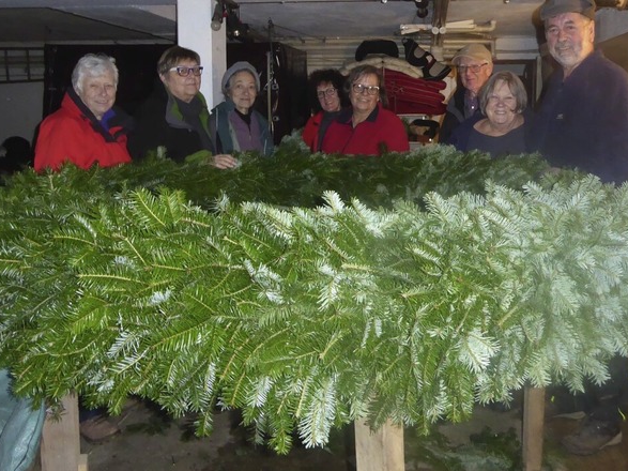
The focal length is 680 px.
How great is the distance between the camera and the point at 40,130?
8.69 ft

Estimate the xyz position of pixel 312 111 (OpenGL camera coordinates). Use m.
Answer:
(-0.01, 1.54, -8.44)

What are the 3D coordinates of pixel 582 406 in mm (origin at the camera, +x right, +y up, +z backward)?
(1153, -732, -2901)

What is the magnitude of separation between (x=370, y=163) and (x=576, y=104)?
87 cm

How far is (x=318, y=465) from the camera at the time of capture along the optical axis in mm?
2840

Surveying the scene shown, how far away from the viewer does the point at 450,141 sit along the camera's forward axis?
3484 millimetres

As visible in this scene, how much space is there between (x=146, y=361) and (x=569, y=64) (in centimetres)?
216

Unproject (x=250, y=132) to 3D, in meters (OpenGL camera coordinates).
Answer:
(-0.35, 0.56, -3.70)

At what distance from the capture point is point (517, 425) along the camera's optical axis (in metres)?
3.15

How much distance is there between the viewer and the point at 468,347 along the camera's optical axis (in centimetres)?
113

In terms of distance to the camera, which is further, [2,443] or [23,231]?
[2,443]

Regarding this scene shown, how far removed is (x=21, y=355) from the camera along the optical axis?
1335 mm

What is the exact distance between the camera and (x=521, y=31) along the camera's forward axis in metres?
8.14

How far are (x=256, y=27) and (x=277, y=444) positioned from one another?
7.09m

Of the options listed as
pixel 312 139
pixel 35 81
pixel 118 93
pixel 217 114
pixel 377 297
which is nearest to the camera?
pixel 377 297

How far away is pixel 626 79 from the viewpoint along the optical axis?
2.49 meters

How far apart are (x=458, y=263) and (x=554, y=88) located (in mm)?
1856

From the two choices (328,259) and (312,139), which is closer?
(328,259)

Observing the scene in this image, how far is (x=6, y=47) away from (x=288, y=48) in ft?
15.0

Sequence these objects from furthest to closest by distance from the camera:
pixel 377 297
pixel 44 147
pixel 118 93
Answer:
pixel 118 93 → pixel 44 147 → pixel 377 297

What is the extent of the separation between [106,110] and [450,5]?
436 centimetres

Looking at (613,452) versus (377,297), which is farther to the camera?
(613,452)

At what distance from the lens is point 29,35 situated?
9.04 m
